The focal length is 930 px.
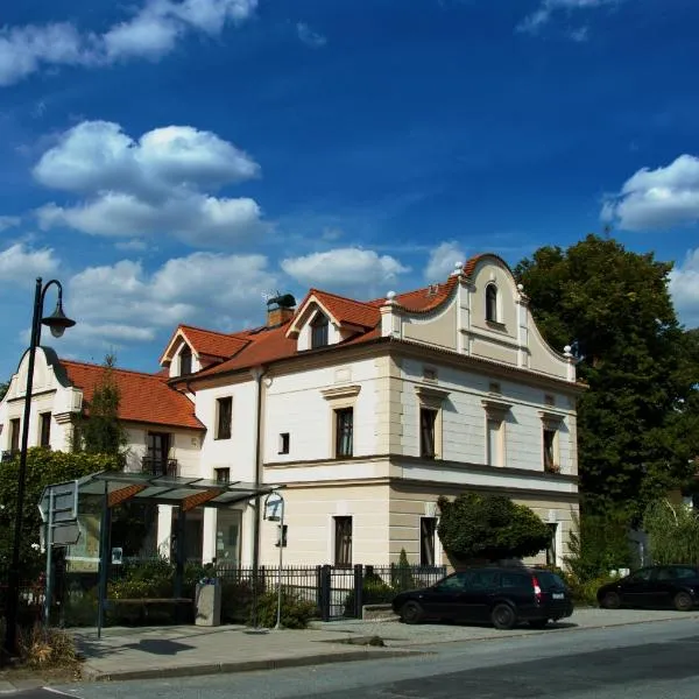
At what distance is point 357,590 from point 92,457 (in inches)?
428

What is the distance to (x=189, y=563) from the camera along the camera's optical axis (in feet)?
80.0

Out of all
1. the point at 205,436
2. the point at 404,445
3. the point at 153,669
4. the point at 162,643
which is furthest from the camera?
the point at 205,436

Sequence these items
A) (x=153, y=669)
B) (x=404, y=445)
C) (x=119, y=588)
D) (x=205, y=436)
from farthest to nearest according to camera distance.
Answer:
(x=205, y=436) → (x=404, y=445) → (x=119, y=588) → (x=153, y=669)

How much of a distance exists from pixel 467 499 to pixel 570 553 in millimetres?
8212

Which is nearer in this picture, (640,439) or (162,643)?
(162,643)

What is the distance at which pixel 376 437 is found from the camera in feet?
98.0

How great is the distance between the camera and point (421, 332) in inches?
1222

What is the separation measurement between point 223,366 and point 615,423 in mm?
17451

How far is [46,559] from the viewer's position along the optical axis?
16.7m

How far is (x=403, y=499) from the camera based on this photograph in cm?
2956

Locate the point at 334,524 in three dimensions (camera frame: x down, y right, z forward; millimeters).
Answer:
(5841, -485, 30891)

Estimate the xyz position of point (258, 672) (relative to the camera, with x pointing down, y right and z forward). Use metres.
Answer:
(5.27, -1.49, 15.12)

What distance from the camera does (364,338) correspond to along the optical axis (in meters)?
31.4

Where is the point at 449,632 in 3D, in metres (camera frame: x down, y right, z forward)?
(6.62, 2.33, 21.73)

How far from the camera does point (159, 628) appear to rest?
20.7 m

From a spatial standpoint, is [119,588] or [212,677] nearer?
[212,677]

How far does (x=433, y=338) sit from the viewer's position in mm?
31500

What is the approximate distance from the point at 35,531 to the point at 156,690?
53.9 feet

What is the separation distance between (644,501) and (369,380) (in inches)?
672

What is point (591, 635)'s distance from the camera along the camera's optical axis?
21.0 m

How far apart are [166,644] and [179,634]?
2111mm

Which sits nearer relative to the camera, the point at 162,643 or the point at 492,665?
the point at 492,665
